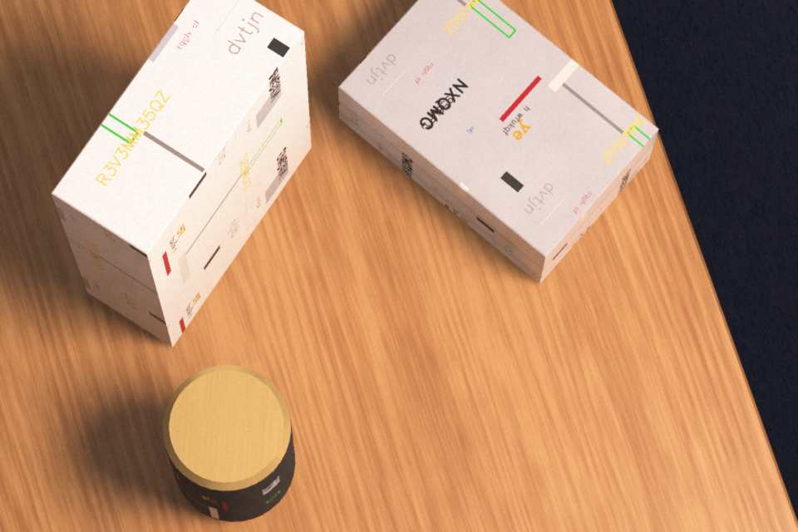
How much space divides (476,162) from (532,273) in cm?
8.6

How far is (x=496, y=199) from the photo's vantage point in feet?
5.847

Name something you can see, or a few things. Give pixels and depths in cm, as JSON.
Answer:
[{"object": "can", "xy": [229, 442], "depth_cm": 169.5}]

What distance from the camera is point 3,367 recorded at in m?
1.818

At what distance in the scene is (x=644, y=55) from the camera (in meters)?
2.636

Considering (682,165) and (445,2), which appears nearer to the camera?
(445,2)

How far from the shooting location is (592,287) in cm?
183.5

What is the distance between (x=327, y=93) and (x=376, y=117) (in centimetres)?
8.0

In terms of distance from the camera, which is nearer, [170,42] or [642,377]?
[170,42]

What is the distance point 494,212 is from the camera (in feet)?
5.840

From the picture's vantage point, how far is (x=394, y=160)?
184.7 centimetres

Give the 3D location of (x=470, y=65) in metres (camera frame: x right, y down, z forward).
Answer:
(0.044, -0.123, 1.804)

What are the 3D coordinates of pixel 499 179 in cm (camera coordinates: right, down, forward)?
(6.1, -5.3, 178.6)

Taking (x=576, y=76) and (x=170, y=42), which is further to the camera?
(x=576, y=76)

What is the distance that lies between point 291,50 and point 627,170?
0.265m

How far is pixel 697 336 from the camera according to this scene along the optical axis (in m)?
1.828

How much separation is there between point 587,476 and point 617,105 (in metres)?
0.227

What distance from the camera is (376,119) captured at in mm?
1798
